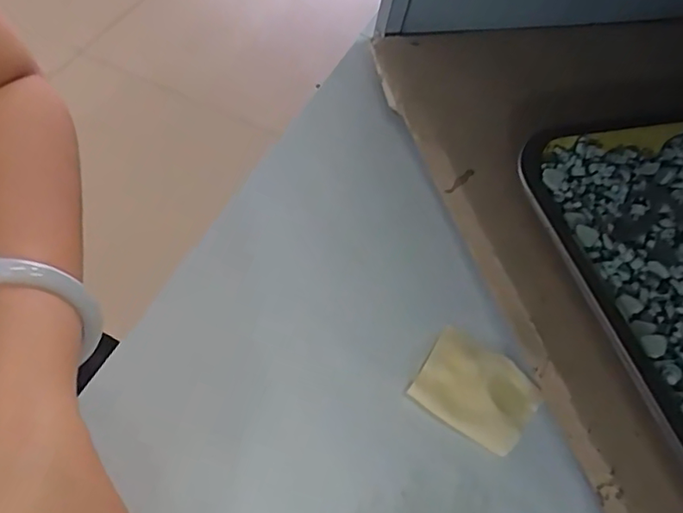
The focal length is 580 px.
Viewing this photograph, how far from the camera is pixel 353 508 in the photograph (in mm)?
242

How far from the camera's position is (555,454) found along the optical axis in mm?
261

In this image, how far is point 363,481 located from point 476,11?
0.322m

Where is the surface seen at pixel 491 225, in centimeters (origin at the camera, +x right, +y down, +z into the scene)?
(8.1, -1.7, 31.3)

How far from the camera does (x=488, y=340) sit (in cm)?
28.7

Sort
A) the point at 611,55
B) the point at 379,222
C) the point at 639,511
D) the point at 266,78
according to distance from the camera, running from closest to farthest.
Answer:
1. the point at 639,511
2. the point at 379,222
3. the point at 611,55
4. the point at 266,78

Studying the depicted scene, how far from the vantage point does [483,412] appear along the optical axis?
0.266 metres

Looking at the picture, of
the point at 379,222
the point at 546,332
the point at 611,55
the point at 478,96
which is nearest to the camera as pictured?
the point at 546,332

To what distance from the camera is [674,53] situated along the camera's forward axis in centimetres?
42.1

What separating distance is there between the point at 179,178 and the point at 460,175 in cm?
143.5

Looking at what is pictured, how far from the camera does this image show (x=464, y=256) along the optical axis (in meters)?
0.310

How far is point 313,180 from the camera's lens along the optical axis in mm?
346

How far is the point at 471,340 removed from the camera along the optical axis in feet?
0.940

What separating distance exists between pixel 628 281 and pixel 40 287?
0.876 ft

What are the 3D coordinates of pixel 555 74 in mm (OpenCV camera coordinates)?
(139, -118, 379)

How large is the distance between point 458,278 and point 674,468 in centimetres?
12.5

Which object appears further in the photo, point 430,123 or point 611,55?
point 611,55

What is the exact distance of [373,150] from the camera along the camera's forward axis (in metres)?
0.355

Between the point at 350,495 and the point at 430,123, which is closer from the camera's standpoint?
the point at 350,495

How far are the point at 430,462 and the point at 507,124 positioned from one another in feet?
0.653

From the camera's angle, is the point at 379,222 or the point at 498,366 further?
the point at 379,222

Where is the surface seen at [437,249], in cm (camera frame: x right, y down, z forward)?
(5.2, -0.4, 31.3)

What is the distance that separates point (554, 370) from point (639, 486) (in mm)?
56
